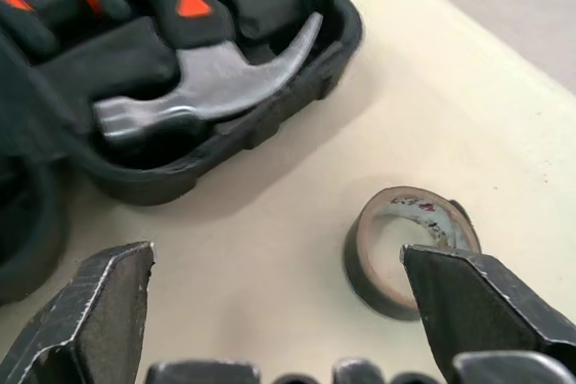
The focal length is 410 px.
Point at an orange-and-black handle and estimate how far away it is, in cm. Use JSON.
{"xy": [191, 25], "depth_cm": 17.1}
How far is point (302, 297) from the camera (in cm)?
15.6
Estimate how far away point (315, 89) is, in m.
0.179
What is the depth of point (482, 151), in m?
0.191
